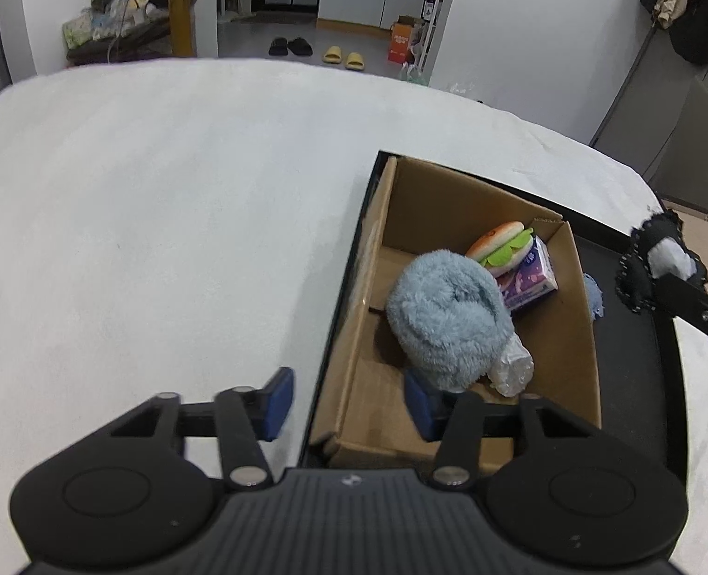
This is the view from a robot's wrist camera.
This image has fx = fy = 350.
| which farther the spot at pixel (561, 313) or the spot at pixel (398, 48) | spot at pixel (398, 48) |
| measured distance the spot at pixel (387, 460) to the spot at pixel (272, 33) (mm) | 2599 |
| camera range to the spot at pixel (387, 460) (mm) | 143 |
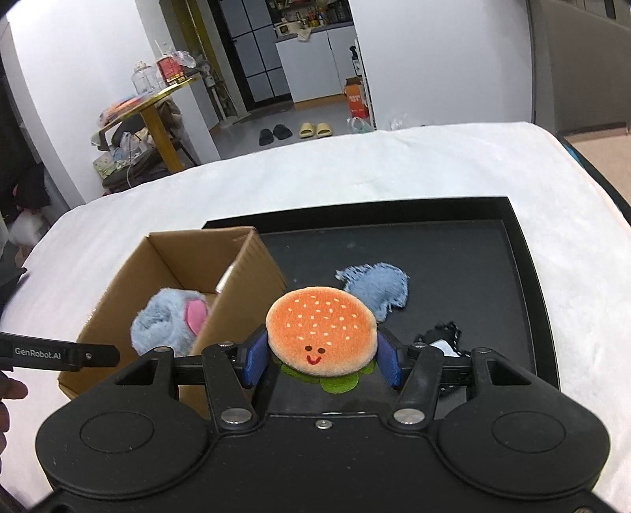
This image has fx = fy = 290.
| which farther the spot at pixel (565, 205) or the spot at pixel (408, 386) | spot at pixel (565, 205) |
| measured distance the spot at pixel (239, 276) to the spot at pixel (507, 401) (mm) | 193 |
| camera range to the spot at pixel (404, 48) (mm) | 1090 |
